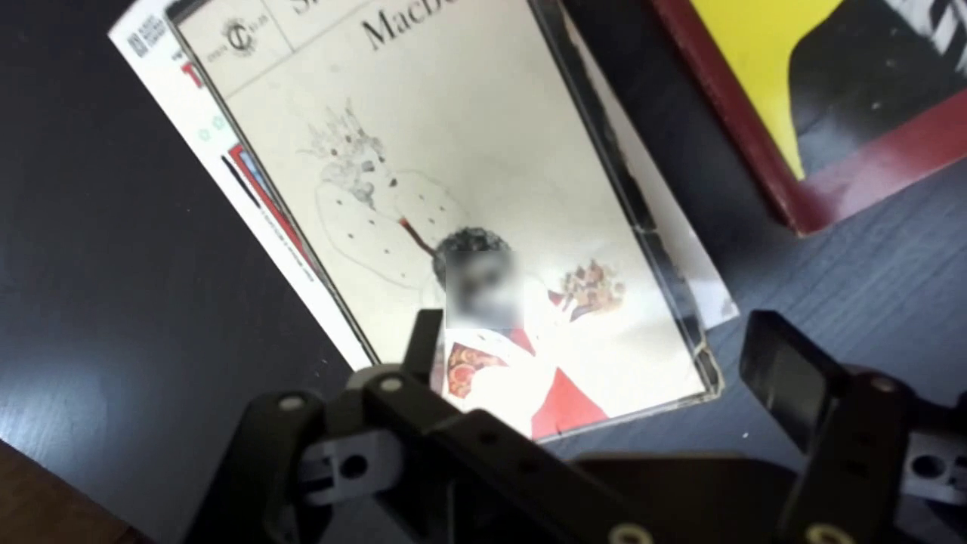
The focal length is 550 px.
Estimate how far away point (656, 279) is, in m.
0.182
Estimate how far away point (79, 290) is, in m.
0.245
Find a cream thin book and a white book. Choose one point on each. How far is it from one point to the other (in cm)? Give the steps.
Cream thin book: pixel (483, 128), depth ≈ 17.6 cm
White book: pixel (202, 139), depth ≈ 20.7 cm
Offset in the image plane ≈ 10.5 cm
Depth offset = 20.7 − 17.6 = 3.1 cm
Total distance = √(offset in the image plane² + depth offset²) = √(10.5² + 3.1²) = 10.9 cm
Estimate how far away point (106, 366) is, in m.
0.256
